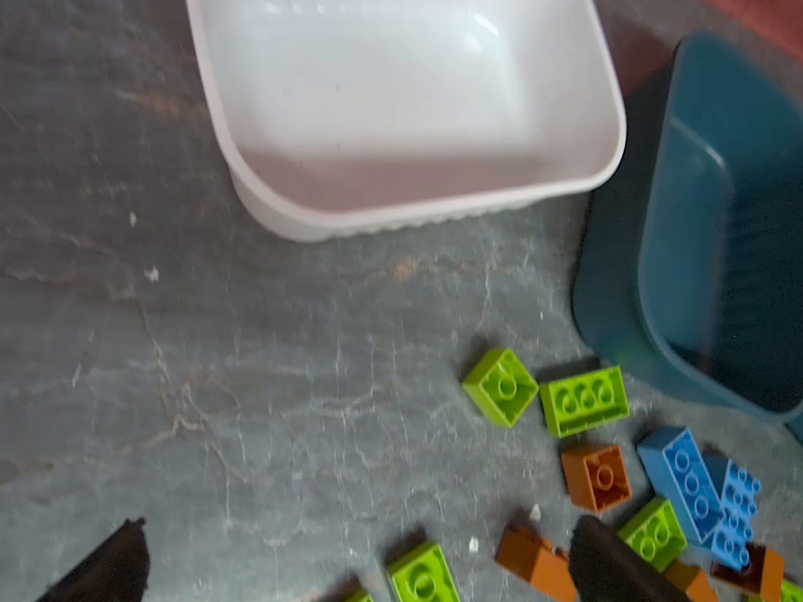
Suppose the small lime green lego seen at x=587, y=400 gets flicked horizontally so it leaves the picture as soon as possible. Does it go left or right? Right.
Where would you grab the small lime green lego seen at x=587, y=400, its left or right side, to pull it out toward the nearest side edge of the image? Right.
